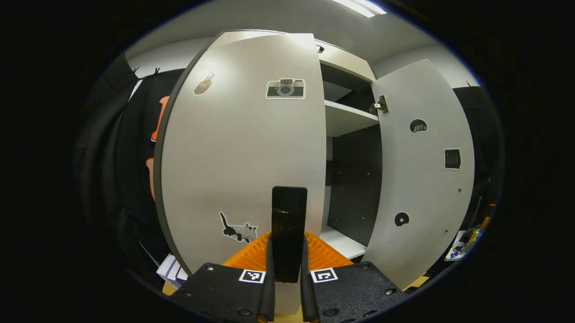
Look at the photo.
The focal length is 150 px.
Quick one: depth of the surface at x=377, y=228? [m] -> Approximately 0.324 m
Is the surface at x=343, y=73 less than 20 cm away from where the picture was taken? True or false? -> False
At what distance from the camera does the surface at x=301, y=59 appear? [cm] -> Approximately 16.9 cm
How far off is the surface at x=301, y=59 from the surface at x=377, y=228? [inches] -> Approximately 19.6 in
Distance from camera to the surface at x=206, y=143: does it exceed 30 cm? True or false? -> False
